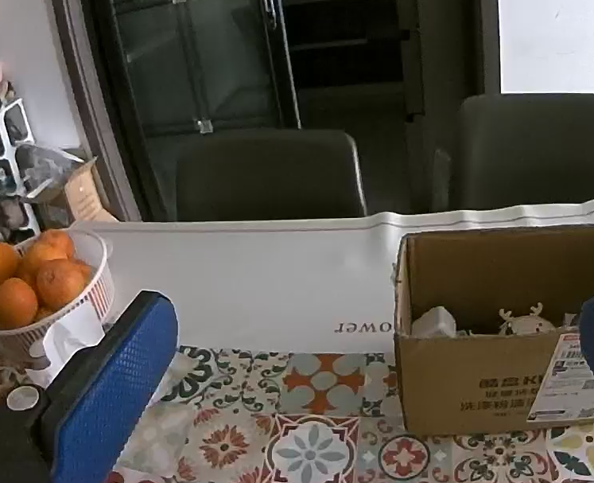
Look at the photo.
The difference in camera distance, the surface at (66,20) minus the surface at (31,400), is 4.8 feet.
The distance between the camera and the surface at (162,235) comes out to 2.8 feet.
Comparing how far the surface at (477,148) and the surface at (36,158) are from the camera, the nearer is the surface at (477,148).
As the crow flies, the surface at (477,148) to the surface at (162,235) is 2.0 feet.
